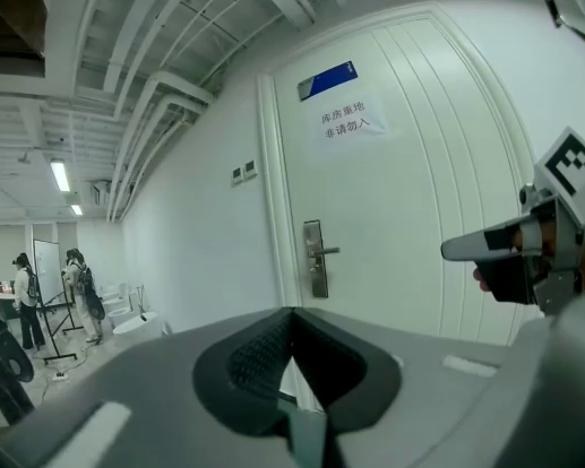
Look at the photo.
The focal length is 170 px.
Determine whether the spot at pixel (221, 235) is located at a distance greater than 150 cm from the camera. no
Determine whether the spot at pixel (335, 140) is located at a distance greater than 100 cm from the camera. no
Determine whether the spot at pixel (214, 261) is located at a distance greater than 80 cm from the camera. yes
